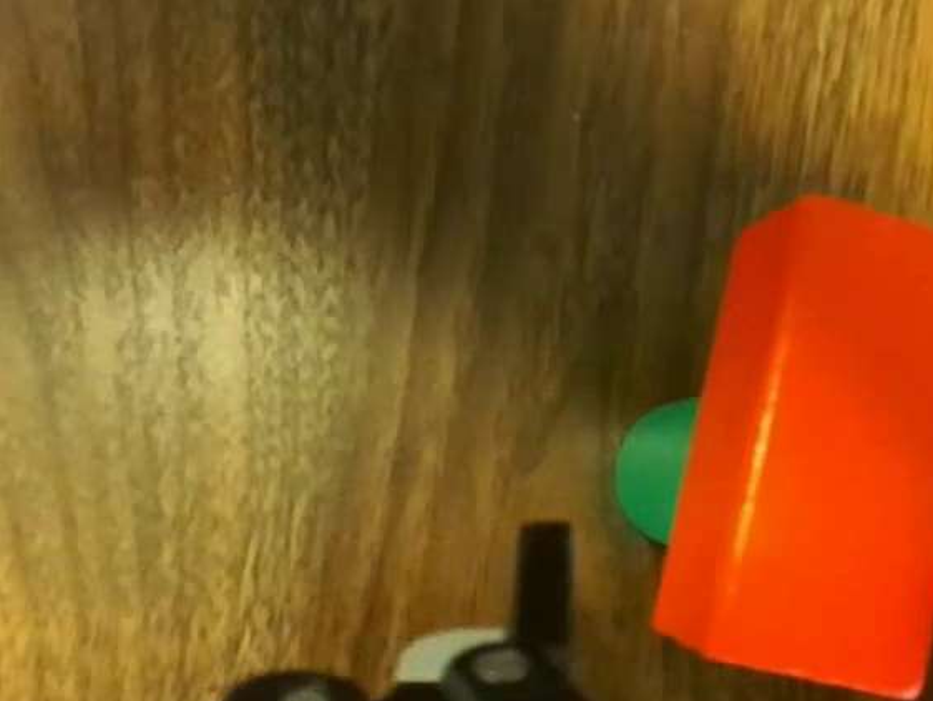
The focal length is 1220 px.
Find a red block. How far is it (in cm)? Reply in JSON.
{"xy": [862, 303], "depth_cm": 15.4}
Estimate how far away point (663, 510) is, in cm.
22.4
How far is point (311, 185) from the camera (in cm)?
22.8
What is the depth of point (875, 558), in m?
0.16
